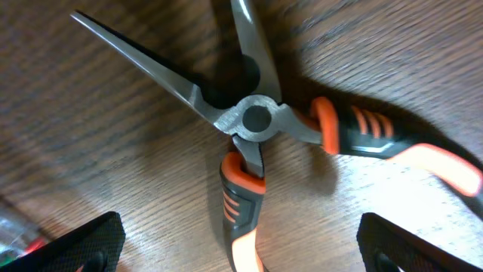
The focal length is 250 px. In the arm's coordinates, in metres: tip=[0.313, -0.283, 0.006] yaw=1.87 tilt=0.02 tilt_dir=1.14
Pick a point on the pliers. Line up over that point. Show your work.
Pliers: at (352, 131)
Where the gripper would land: (238, 225)
Offset right in the image ≈ 0.035 m
Offset up in the image ≈ 0.040 m
Image right, in the arm's axes = (cos(yaw), sin(yaw)) = (cos(1.87), sin(1.87)) = (-0.295, 0.956)
Image up, in the arm's axes = (-sin(yaw), cos(yaw)) = (-0.956, -0.295)
Move = offset right × image right + offset up × image up = 0.035 × (-0.295, 0.956) + 0.040 × (-0.956, -0.295) = (-0.049, 0.022) m
Goal = tip + move = (0.313, -0.283) + (-0.049, 0.022) = (0.264, -0.261) m
Length of the move = √((-0.049)² + 0.022²) = 0.054 m
Lined up to begin with (within 0.02 m)? 0.054 ≥ 0.02, so no
